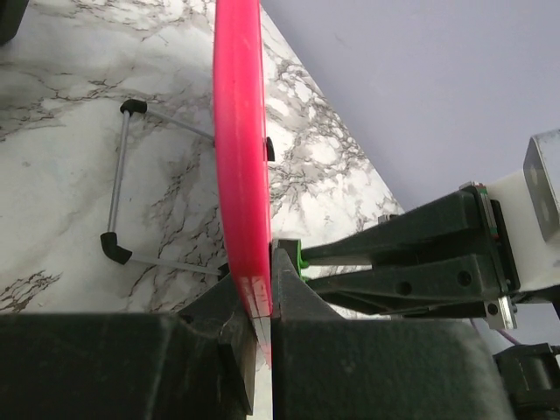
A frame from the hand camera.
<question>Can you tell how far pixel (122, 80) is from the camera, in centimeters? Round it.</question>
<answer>I'd estimate 32 cm.</answer>
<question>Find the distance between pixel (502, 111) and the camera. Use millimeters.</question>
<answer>Its depth is about 567 mm.</answer>
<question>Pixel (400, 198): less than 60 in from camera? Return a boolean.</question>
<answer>True</answer>
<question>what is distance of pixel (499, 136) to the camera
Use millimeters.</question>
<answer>Looks like 586 mm.</answer>
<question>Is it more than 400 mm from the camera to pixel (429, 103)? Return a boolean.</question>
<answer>True</answer>
